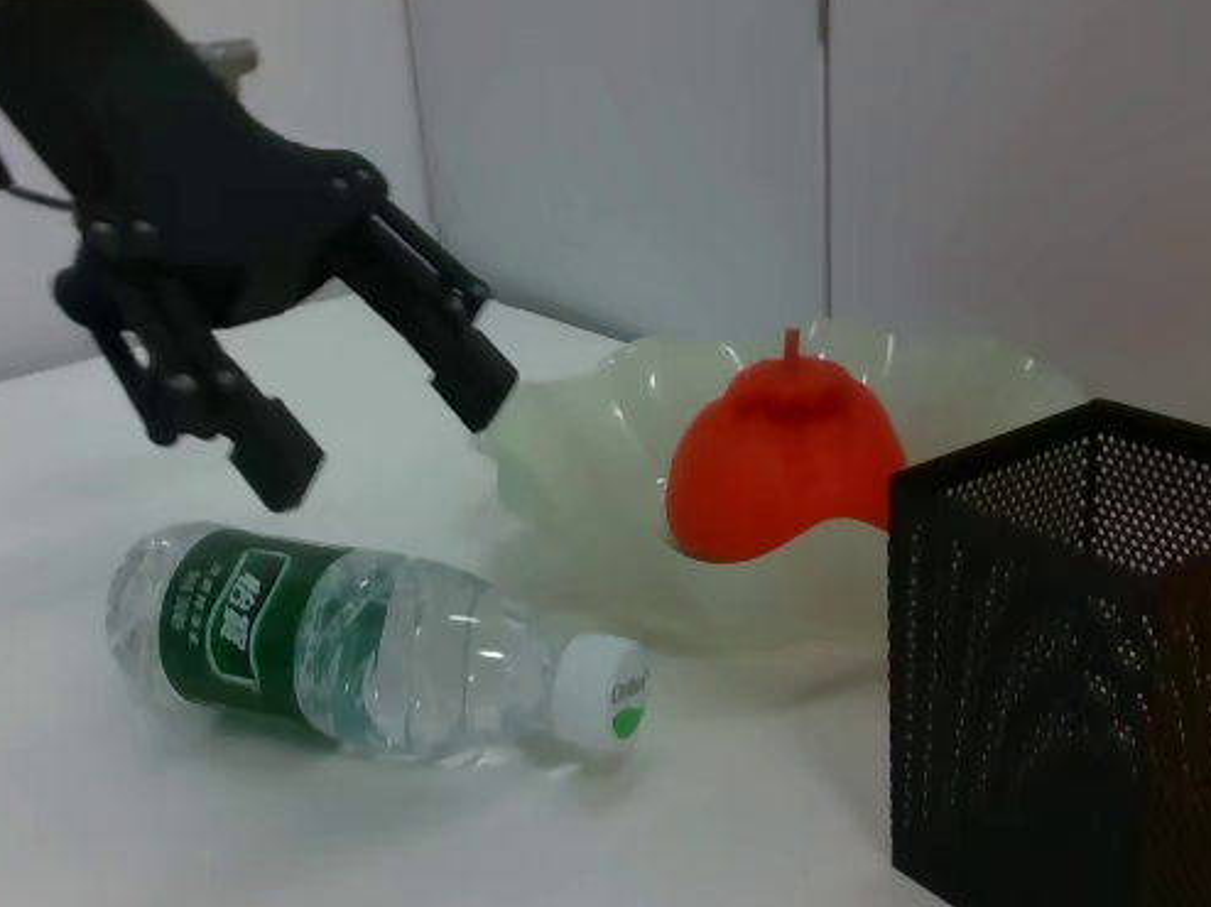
Assuming grippers parked at each side edge of the image and the closer one picks things up, will the left gripper pick up the bottle at pixel x=395, y=655?
(A) no
(B) yes
(B)

Would the bottle at pixel x=395, y=655 appear on the right or left if this photo were shown mirrored?
(A) right
(B) left
(A)

